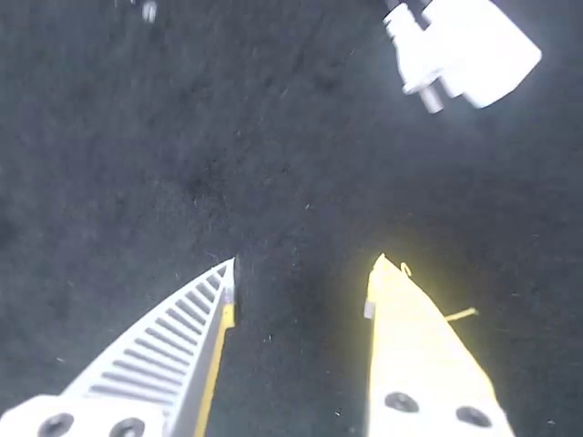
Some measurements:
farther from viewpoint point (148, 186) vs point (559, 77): Point (559, 77)
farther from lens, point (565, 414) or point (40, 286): Point (565, 414)
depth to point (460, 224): 0.20 meters
